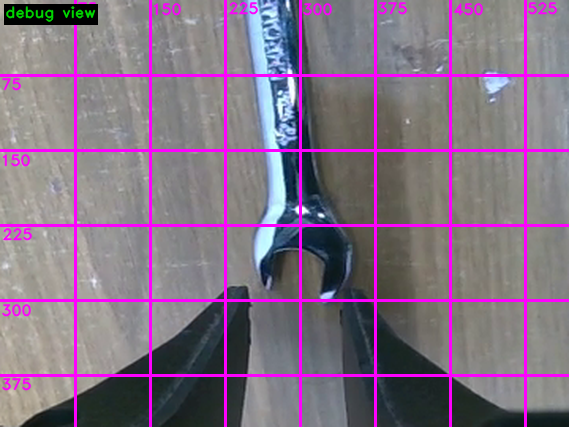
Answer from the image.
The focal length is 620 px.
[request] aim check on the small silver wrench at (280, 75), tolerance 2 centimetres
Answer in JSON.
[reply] {"answer": false}
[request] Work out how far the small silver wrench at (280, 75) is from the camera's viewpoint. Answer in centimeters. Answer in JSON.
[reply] {"answer_cm": 14.1}
